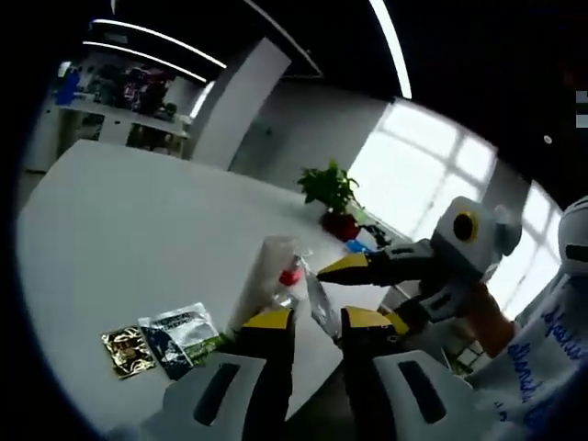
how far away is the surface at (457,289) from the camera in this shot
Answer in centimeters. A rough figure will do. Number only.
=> 13
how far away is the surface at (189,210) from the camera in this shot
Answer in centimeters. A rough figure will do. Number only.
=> 48
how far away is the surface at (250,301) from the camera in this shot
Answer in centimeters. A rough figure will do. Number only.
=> 20
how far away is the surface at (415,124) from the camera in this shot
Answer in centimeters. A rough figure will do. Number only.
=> 209
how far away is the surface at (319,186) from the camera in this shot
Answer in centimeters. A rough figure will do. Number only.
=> 108
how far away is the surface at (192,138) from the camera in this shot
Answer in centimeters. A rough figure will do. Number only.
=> 217
